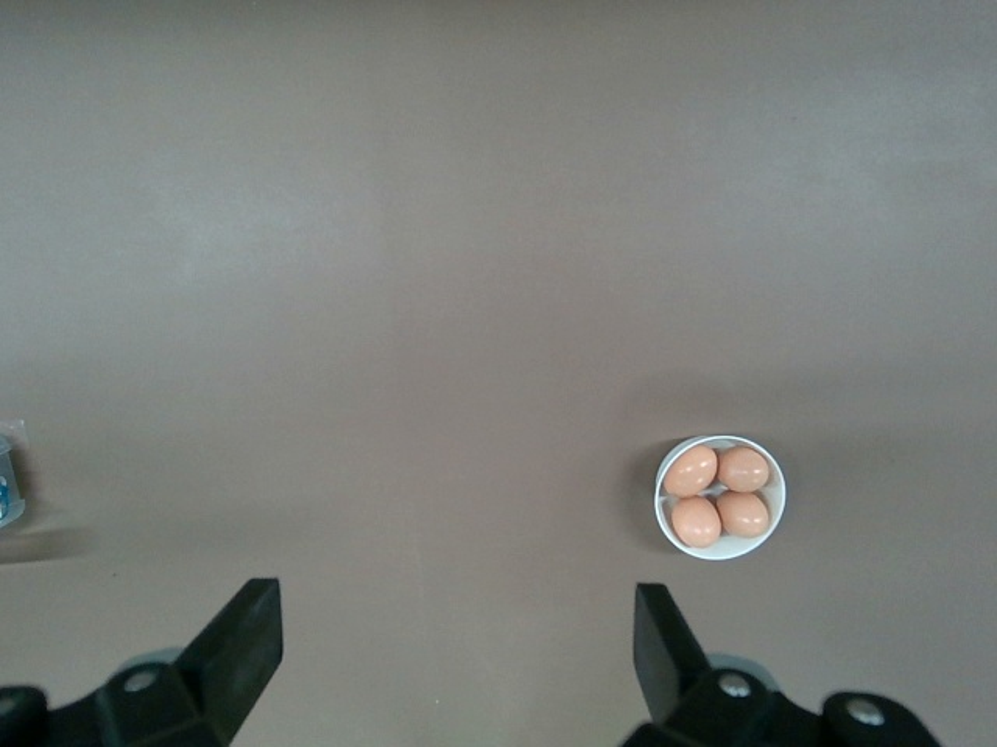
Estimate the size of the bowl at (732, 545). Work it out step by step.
Real size ≈ 11.6 cm
Opposite edges: (655, 498), (785, 498)
Apparent size = 785 - 655 = 130 px
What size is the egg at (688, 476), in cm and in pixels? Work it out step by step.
Real size ≈ 5.3 cm
Opposite edges: (671, 493), (713, 452)
Apparent size = √((713 - 671)² + (493 - 452)²) = 59 px
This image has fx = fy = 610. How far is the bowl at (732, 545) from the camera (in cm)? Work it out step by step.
Depth = focal length · real size / apparent size = 610 · 11.6 / 130 = 54.4 cm
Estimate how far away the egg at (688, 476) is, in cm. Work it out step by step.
Depth = focal length · real size / apparent size = 610 · 5.3 / 59 = 54.8 cm
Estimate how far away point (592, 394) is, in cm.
57.6
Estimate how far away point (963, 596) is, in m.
0.604
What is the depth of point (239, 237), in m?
0.556
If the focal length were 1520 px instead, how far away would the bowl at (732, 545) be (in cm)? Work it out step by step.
Depth = focal length · real size / apparent size = 1520 · 11.6 / 130 = 135.6 cm
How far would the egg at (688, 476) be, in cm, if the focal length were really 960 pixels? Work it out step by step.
Depth = focal length · real size / apparent size = 960 · 5.3 / 59 = 86.2 cm
